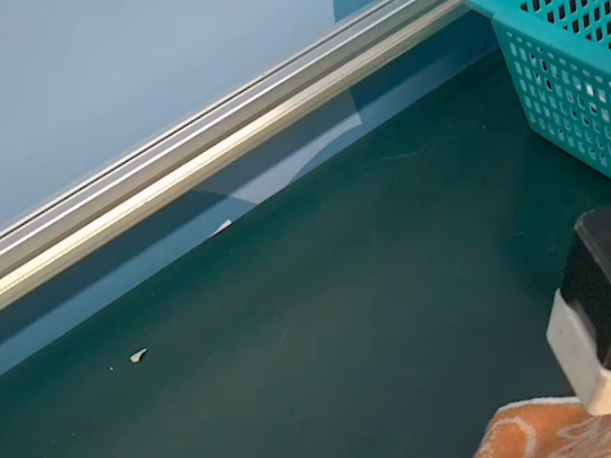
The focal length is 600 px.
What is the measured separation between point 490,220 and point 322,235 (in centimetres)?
12.1

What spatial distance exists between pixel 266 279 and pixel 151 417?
11.4 centimetres

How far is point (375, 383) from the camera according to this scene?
0.338m

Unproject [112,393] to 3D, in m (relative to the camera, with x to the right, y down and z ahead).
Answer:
(-0.120, 0.100, 0.403)

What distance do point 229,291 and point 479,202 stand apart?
0.183m

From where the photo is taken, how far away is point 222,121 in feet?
1.473

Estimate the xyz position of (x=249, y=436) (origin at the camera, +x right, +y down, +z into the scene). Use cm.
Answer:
(-3.1, 11.1, 34.2)

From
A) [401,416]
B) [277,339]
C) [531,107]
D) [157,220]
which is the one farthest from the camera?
[157,220]

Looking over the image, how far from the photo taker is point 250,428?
1.135ft

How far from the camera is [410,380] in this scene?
1.086 feet

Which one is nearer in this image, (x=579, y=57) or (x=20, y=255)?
(x=579, y=57)

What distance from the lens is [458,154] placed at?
463mm

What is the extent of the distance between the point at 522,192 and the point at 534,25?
0.100 meters

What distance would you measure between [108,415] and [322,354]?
13.8 cm

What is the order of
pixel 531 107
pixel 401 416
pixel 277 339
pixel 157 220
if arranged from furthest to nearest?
1. pixel 157 220
2. pixel 531 107
3. pixel 277 339
4. pixel 401 416

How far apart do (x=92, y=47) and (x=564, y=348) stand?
371mm

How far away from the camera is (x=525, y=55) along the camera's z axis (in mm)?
392

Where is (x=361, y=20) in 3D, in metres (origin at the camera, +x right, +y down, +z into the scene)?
(0.046, -0.143, 0.493)

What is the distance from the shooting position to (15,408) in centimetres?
42.4

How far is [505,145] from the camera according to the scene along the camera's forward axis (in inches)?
17.86

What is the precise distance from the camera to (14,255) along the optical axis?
418mm

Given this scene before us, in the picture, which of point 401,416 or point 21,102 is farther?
point 21,102

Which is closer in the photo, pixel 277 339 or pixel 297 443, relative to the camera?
pixel 297 443
